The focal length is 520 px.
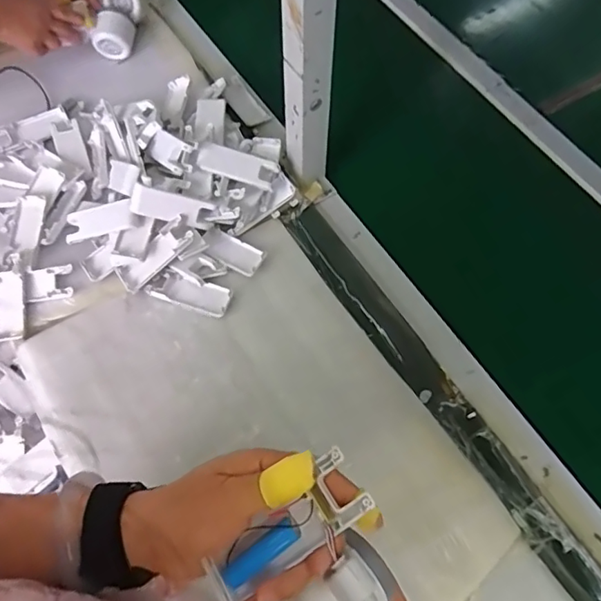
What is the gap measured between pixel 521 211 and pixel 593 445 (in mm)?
359

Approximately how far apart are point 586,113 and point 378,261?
0.58m

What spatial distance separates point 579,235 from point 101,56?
79.9cm

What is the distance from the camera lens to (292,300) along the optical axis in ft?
2.15

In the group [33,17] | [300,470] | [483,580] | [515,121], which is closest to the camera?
[300,470]

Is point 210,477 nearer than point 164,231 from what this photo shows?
Yes

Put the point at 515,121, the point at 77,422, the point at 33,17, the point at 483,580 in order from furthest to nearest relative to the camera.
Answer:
the point at 515,121
the point at 33,17
the point at 77,422
the point at 483,580

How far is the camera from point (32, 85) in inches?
31.06

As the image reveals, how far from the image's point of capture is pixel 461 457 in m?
0.57

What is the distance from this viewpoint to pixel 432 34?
0.84 meters

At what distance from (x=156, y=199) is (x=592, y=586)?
2.074 ft

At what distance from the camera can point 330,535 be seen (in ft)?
0.95

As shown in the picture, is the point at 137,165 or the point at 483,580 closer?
the point at 483,580

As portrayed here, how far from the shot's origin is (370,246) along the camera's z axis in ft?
2.29

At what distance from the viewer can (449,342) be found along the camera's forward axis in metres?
0.64

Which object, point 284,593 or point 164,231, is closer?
point 284,593

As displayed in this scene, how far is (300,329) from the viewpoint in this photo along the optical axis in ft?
2.11

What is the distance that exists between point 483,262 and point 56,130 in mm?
678

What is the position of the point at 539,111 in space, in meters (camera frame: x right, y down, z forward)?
(0.370, -0.292, 0.810)

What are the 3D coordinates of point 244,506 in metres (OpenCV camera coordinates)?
(-0.031, 0.115, 0.293)

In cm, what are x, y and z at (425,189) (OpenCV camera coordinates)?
(20.2, -18.0, 84.9)

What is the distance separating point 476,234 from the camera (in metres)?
0.85

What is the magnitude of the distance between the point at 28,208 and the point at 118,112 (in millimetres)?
184
